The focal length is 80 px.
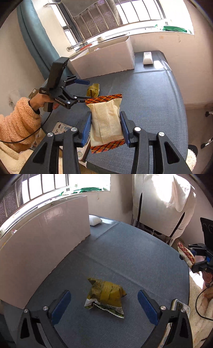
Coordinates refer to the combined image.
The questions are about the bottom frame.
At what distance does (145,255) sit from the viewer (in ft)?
0.625

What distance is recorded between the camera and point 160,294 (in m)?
0.132

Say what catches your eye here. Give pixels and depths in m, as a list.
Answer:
- crumpled green snack packet [106,296]: 0.100 m
- blue-grey table [133,254]: 0.191 m
- white cardboard box [44,233]: 0.102 m

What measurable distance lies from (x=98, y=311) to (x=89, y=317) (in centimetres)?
1.8

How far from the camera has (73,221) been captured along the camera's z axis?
149mm

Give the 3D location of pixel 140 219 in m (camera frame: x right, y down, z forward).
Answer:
(0.362, -0.473, 0.665)

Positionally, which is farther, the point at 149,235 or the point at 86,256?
the point at 149,235

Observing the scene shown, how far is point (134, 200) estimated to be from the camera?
51.4 centimetres

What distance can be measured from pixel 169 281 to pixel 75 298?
0.206 meters

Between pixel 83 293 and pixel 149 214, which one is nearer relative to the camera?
pixel 83 293

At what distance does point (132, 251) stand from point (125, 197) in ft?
2.702

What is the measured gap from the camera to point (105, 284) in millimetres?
110

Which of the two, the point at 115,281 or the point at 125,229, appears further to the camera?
the point at 125,229

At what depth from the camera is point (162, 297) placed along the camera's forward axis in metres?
0.128

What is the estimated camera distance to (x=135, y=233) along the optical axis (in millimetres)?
249

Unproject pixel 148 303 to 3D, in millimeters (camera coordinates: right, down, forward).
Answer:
(50, 41, 77)

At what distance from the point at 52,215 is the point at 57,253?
8.2cm

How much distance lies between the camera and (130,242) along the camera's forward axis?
21.7 centimetres
